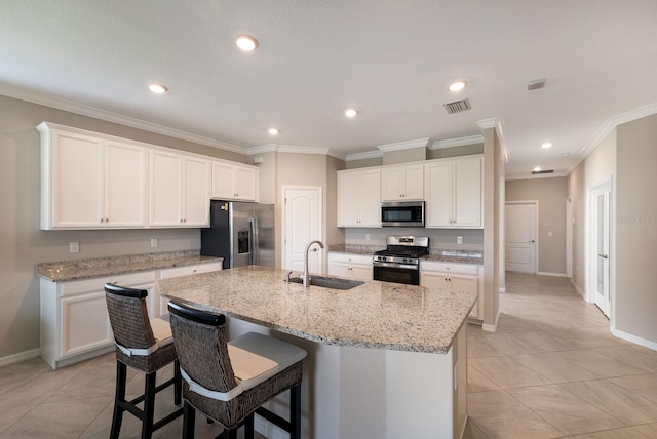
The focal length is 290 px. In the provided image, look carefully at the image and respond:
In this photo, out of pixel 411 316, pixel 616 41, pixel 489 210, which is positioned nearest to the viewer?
pixel 411 316

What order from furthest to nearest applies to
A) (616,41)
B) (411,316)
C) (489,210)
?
(489,210) > (616,41) > (411,316)

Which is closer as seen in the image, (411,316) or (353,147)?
(411,316)

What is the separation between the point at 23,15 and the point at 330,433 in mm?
3087

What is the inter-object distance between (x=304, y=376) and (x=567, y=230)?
8.00m

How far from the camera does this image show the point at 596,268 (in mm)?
4754

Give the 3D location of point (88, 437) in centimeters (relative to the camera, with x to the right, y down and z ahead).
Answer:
(-158, 144, 190)

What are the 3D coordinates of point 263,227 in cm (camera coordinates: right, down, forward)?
(-100, 12, 444)

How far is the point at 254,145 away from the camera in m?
4.80

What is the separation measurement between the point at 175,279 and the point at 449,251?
378 cm

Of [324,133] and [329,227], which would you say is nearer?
[324,133]

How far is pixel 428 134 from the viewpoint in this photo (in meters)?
4.20

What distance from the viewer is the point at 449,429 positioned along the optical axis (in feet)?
4.58

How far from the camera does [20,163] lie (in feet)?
9.34

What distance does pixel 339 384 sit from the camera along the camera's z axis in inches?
59.5

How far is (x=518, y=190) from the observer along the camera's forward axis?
7.65 m

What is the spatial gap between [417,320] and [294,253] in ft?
11.8

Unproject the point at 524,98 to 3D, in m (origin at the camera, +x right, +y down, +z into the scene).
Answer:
(1.99, -1.23, 2.94)

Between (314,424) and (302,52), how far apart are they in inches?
97.6

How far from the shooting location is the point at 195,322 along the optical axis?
1.23 m

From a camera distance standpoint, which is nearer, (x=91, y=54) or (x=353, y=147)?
(x=91, y=54)

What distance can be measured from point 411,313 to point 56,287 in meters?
3.16

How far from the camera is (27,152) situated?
2.89 meters
